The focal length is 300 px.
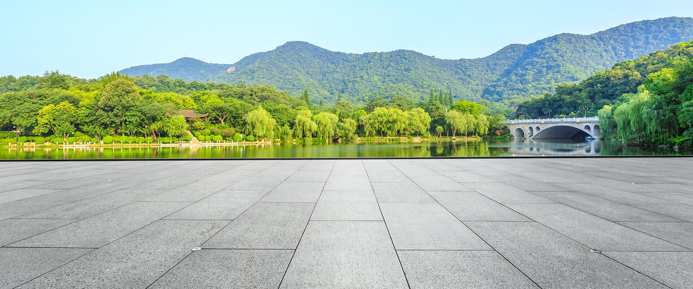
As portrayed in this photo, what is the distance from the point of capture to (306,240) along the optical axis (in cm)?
284

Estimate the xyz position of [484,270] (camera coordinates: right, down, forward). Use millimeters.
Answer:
(1009, 917, 2207)

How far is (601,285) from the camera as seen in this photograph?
1.97m

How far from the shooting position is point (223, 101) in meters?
56.2

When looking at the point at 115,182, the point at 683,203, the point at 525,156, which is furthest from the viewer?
the point at 525,156

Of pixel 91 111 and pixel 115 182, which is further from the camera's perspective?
pixel 91 111

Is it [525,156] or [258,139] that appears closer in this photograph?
[525,156]

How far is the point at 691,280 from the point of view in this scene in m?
2.05

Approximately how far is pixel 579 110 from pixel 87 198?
91.1 metres

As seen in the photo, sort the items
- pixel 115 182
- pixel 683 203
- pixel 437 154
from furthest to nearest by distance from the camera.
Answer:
pixel 437 154, pixel 115 182, pixel 683 203

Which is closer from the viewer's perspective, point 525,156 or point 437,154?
point 525,156

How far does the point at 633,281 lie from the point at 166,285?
10.2 feet

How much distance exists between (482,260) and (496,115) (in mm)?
84198

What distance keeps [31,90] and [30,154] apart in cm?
3203

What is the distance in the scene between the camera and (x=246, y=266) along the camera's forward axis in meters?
2.26

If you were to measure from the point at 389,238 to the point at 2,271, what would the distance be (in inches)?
118

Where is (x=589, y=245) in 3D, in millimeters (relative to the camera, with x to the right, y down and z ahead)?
(2163, 894, 2686)

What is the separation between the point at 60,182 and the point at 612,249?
8994 millimetres

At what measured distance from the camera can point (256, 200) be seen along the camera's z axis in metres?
4.56

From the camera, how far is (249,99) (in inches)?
2798

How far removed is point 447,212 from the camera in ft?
12.6

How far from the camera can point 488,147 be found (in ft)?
110

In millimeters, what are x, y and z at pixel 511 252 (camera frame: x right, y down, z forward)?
(1391, 906, 2537)
